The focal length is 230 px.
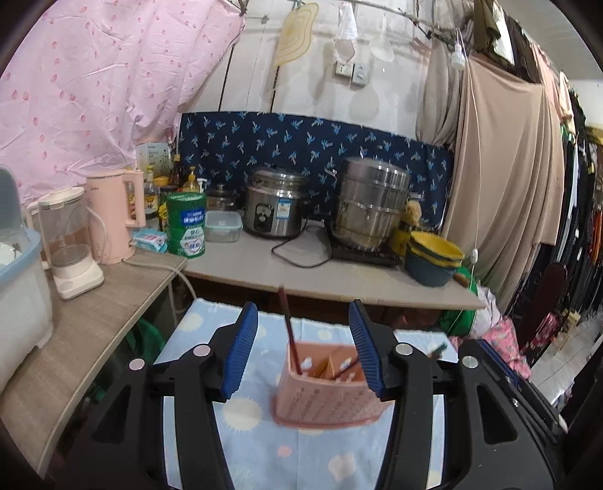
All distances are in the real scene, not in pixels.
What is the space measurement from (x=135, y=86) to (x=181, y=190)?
1.702 ft

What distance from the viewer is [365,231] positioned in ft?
2.580

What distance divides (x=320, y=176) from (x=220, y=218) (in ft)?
1.703

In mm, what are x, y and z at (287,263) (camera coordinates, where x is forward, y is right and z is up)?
(737, -47, -61)

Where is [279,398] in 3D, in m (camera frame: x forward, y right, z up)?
(0.262, -0.030, -0.207)

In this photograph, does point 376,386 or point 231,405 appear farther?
point 231,405

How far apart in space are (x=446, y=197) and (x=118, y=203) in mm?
1327

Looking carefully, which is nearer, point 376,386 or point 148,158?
point 376,386

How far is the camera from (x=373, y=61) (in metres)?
0.929

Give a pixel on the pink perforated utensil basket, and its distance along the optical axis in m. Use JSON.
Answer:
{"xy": [324, 392], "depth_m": 0.234}

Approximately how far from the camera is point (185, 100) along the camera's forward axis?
0.874m

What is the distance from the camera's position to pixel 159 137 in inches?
34.40

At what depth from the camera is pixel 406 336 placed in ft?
1.698

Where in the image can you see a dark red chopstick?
(290, 332)

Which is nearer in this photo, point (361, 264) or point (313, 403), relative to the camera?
point (313, 403)

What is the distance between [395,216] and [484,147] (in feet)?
2.262

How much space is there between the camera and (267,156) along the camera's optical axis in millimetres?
1039

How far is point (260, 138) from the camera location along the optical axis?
1.003m

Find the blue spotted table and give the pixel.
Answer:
[260,449]

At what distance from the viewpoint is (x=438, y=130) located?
3.153 feet
